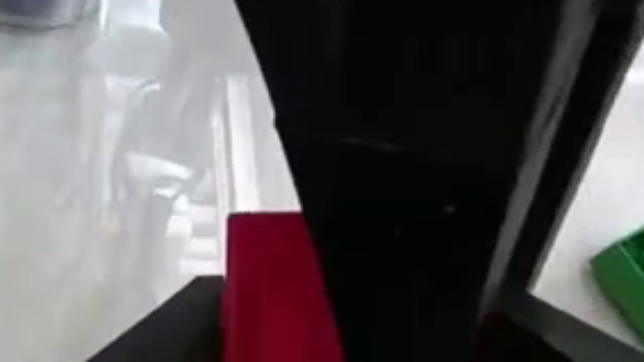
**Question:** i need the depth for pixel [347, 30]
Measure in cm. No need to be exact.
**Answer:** That's 7 centimeters.

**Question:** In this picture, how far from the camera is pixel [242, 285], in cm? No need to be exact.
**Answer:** 10 centimeters, roughly.

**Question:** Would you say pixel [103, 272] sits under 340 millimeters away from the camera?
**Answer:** Yes.

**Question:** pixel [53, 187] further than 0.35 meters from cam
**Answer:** No.

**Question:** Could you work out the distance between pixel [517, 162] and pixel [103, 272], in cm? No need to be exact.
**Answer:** They're about 22 centimeters apart.

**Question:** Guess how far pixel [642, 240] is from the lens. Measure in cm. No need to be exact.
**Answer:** About 34 centimeters.

